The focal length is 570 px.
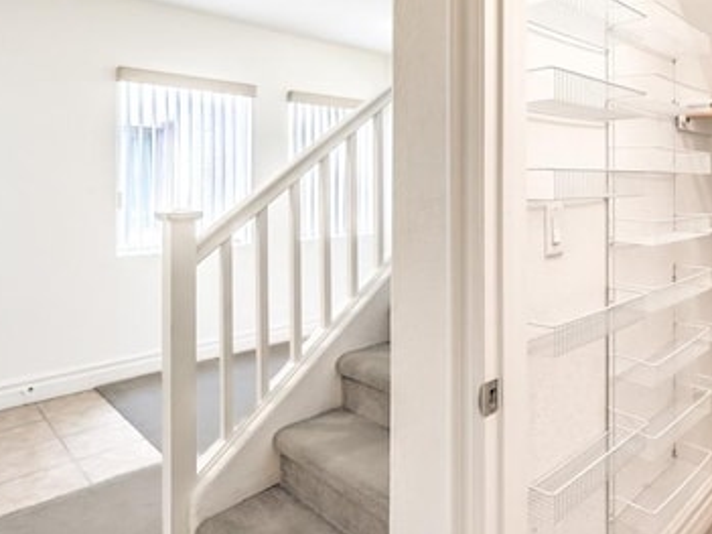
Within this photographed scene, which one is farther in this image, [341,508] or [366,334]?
[366,334]

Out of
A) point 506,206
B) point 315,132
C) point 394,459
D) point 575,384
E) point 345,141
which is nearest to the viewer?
point 506,206

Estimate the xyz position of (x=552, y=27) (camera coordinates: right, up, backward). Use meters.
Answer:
(0.43, 0.53, -1.17)

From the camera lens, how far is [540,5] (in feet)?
3.55

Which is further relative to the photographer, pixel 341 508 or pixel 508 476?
pixel 341 508

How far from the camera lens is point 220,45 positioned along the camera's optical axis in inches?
163

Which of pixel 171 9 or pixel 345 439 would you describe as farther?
pixel 171 9

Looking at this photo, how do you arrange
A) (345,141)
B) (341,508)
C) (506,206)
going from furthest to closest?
(345,141), (341,508), (506,206)

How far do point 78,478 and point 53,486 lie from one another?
0.28 ft

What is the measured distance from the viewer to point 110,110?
381 cm

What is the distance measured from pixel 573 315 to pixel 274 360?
9.69 feet

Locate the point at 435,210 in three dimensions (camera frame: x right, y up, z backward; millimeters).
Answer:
(144, 102, -999)

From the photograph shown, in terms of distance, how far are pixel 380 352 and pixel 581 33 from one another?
55.8 inches

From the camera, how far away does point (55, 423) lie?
3382 millimetres

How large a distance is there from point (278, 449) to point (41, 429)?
5.91 feet

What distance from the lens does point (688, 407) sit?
5.78ft

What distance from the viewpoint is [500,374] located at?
100 cm

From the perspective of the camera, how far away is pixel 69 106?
3664 mm

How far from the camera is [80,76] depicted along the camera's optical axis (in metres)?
3.67

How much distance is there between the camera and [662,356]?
1.71 metres

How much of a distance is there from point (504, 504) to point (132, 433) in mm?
2588

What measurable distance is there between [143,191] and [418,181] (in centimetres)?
334

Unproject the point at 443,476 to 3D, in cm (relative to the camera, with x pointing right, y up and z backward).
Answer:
(16, -37, -104)
